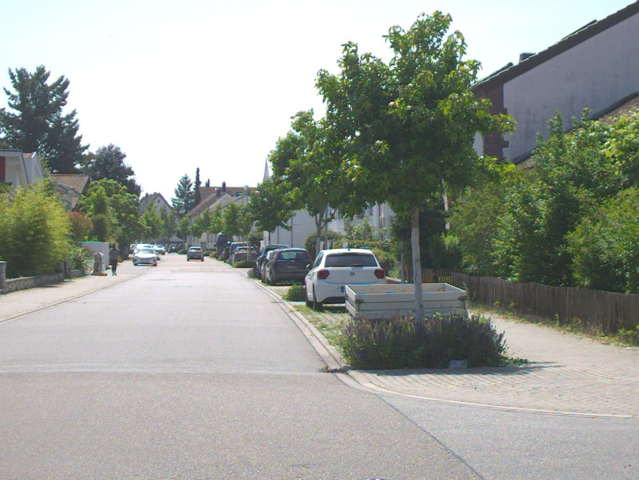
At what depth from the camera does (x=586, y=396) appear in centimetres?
1741

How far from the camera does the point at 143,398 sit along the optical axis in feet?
56.2

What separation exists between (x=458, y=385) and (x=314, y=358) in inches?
211

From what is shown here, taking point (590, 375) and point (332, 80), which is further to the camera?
point (332, 80)

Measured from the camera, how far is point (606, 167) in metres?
32.2

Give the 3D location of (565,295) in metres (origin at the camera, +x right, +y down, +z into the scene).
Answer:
(4.47, 1.00, 29.82)

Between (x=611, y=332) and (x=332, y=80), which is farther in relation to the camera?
(x=611, y=332)

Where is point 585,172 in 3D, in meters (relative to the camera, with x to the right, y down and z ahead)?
(5.27, -1.32, 32.59)

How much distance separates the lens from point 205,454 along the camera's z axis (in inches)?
472

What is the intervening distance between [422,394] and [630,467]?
6.81m

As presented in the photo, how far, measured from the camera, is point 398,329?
23782 mm

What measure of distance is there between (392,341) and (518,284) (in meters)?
14.2

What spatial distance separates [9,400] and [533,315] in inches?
699

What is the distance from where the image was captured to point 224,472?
1124 centimetres

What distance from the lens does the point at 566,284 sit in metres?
32.4

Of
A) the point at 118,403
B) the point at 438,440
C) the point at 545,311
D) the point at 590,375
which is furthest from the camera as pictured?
the point at 545,311

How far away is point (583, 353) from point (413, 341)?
4106 mm

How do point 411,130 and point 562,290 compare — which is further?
point 562,290

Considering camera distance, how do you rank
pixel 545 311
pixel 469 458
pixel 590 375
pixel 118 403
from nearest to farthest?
pixel 469 458, pixel 118 403, pixel 590 375, pixel 545 311

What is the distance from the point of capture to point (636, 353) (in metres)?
23.7

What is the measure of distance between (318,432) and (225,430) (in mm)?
785

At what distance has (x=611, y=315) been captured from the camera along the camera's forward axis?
2634 centimetres

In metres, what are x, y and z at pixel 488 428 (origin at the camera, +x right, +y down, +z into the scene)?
(1.48, 1.64, 14.37)
